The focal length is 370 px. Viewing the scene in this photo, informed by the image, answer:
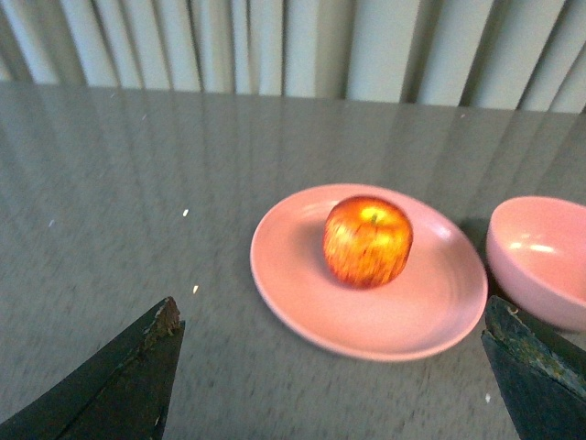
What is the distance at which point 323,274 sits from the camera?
317 mm

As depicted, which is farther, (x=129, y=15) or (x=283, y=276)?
(x=129, y=15)

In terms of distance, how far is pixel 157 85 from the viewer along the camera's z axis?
622 millimetres

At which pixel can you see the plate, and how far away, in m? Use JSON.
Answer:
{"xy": [293, 275], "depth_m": 0.313}

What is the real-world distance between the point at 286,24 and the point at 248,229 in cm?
37.3

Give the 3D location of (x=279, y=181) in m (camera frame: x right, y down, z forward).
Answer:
(-0.015, -0.053, 0.437)

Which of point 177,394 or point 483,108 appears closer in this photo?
point 177,394

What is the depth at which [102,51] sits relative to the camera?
59.0cm

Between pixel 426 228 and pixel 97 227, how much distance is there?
0.320 m

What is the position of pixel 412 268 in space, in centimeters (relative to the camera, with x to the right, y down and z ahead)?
(10.7, 3.8, 32.7)

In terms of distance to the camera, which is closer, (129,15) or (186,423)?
(186,423)

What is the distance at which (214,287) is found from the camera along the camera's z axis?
0.307 metres

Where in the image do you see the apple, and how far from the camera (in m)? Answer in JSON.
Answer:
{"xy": [367, 241], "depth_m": 0.263}

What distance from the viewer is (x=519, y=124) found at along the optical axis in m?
0.613

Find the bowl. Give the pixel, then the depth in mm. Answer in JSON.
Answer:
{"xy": [540, 256], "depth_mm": 344}

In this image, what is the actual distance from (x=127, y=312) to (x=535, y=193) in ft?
1.556

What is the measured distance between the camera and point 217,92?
627mm

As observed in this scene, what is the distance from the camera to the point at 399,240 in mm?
267

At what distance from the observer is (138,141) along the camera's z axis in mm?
492

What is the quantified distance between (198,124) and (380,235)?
0.377 metres
